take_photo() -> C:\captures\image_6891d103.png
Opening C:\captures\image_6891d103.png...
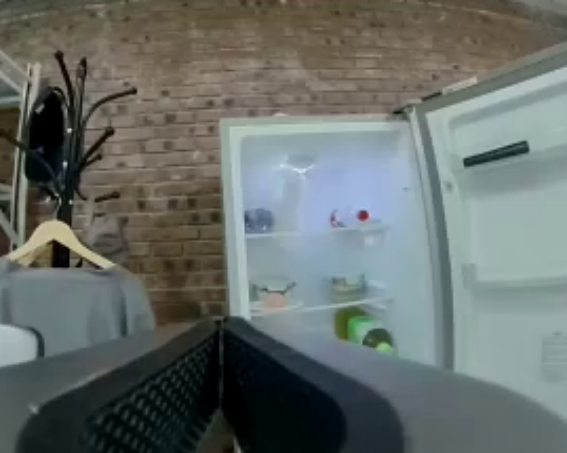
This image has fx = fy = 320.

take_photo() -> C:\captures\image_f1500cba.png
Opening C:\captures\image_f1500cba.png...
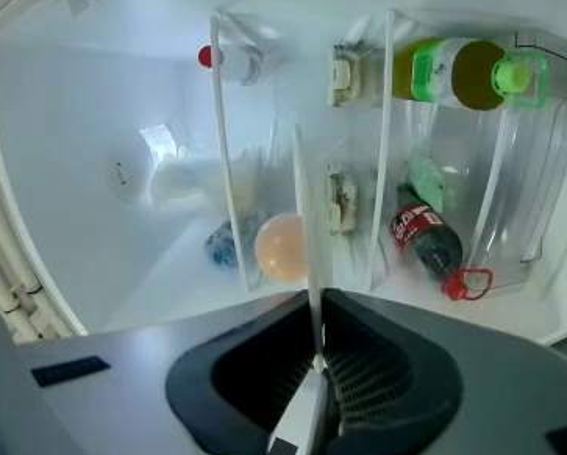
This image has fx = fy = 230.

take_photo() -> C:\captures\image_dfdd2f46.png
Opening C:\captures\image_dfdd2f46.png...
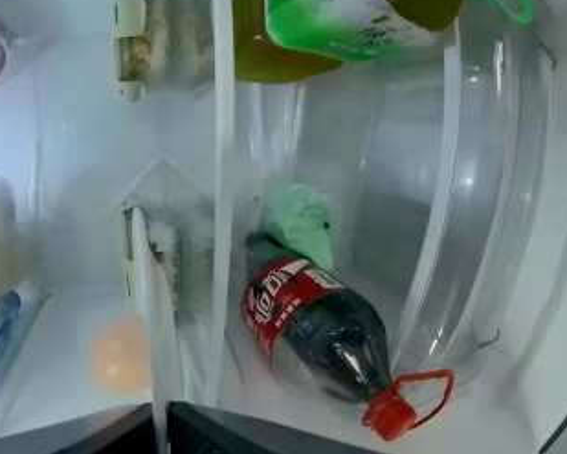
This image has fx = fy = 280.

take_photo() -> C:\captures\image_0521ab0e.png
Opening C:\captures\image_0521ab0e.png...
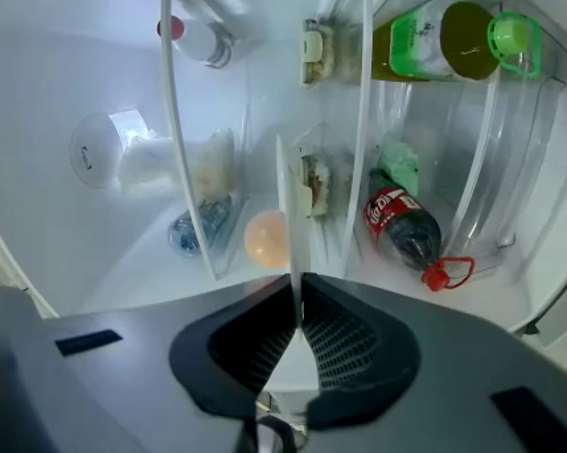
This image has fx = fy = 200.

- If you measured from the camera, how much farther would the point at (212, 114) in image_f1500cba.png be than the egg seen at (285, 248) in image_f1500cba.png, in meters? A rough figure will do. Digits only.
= 0.4
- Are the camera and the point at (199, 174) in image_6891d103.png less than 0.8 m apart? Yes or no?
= no
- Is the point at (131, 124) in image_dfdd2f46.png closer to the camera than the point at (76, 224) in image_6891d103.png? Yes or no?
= yes
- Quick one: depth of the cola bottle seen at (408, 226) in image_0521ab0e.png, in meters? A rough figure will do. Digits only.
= 0.3
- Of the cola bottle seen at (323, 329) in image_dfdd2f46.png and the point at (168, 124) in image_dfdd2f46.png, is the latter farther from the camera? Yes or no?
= yes
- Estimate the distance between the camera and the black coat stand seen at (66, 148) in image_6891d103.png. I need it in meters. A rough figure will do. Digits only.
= 0.7
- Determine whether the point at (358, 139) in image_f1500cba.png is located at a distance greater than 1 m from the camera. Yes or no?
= no
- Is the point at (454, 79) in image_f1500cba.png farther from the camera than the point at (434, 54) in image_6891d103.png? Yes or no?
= no
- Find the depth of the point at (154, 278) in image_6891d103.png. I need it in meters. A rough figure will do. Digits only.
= 1.2
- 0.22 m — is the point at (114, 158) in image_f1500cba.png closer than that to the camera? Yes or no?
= no
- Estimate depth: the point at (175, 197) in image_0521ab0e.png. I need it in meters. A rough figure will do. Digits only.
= 0.4
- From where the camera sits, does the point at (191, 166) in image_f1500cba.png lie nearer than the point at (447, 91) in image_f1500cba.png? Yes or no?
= no
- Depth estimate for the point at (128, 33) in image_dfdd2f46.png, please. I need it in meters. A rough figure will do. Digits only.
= 0.2
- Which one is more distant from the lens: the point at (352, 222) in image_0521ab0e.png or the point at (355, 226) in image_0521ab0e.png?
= point at (355, 226) in image_0521ab0e.png
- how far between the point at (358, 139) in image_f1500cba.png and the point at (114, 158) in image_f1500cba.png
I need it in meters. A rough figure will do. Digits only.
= 0.5
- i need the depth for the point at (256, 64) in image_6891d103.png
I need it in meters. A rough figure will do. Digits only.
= 1.3
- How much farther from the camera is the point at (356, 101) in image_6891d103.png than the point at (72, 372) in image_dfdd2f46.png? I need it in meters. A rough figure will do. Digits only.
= 1.2
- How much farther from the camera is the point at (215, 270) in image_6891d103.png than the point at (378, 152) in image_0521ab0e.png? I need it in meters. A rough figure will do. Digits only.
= 0.8
